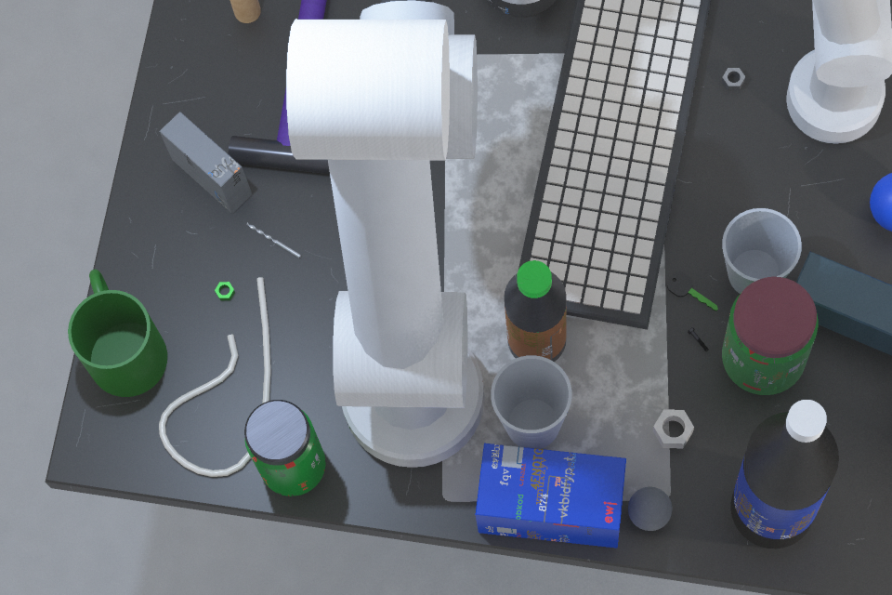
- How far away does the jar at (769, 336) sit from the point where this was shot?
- About 6.2 feet
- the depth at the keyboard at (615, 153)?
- About 6.8 feet
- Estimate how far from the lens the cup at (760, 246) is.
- About 6.7 feet
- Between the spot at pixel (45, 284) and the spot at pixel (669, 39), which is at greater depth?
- The spot at pixel (45, 284)
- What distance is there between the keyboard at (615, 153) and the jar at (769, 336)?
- About 0.9 feet
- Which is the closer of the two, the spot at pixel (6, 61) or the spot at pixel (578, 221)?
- The spot at pixel (578, 221)
